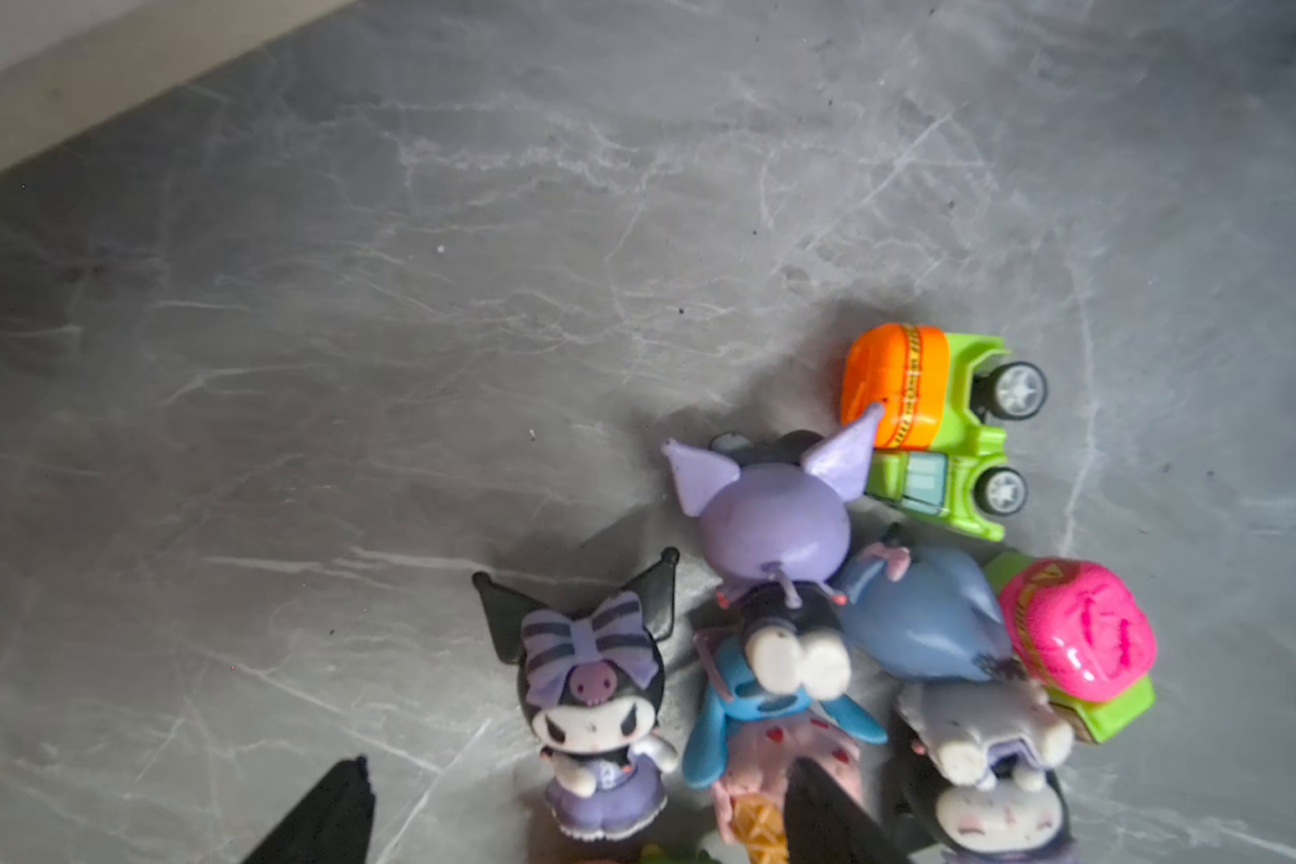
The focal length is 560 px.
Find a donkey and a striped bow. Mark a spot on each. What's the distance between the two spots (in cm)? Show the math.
Donkey: at (915, 621), depth ≈ 13.7 cm
Striped bow: at (587, 644), depth ≈ 13.5 cm
Gap across the image ≈ 8.0 cm
Depth gap = 13.7 - 13.5 = 0.2 cm
Straight-line distance = sqrt(gap across the image^2 + depth gap^2) = sqrt(8.0^2 + 0.2^2) = 8.0 cm
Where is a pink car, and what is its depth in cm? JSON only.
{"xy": [1077, 640], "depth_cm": 13.5}
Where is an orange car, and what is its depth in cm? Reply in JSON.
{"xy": [926, 421], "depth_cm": 13.7}
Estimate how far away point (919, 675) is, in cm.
14.2
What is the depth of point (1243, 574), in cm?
16.9
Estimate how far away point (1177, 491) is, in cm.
16.6
